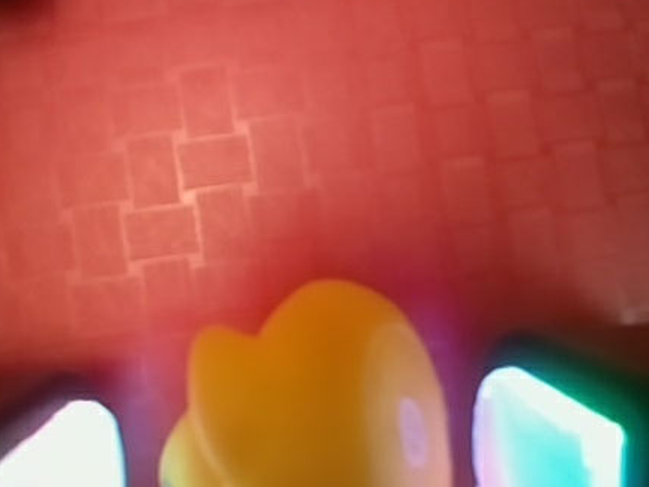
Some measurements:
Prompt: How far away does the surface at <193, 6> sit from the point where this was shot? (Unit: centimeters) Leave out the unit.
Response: 6.8

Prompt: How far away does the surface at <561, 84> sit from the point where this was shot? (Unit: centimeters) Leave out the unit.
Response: 7.2

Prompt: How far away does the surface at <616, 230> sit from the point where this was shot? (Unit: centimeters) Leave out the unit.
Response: 7.2

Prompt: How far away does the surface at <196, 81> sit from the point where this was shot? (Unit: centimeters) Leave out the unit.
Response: 6.8

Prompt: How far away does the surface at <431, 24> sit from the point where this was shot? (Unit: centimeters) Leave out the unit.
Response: 7.1

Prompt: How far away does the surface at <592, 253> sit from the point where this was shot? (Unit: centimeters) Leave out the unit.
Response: 7.2

